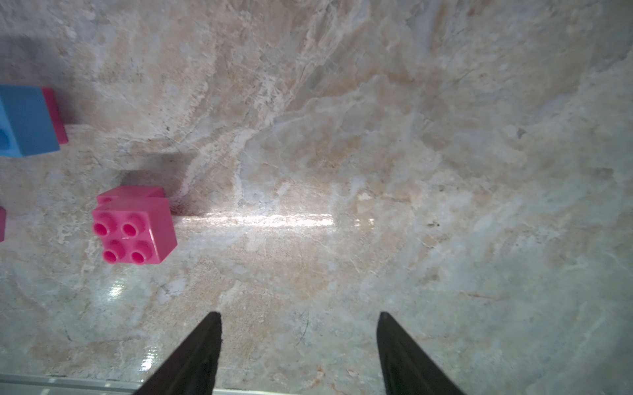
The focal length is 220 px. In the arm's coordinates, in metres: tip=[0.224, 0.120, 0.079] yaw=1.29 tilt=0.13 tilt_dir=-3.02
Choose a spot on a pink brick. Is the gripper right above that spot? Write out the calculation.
Pink brick: at (133, 225)
Where the gripper would land: (309, 237)
Gap right in the image ≈ -0.091 m
Gap up in the image ≈ 0.028 m
Image right, in the arm's axes = (cos(yaw), sin(yaw)) = (cos(1.29), sin(1.29)) = (0.277, 0.961)
Image up, in the arm's axes = (-sin(yaw), cos(yaw)) = (-0.961, 0.277)
Move = gap right × image right + gap up × image up = -0.091 × (0.277, 0.961) + 0.028 × (-0.961, 0.277) = (-0.052, -0.080) m
Goal = tip + move = (0.224, 0.120) + (-0.052, -0.080) = (0.172, 0.040) m
Length of the move = √((-0.052)² + (-0.080)²) = 0.095 m
Lined up (within 0.02 m)? 0.095 ≥ 0.02, so no
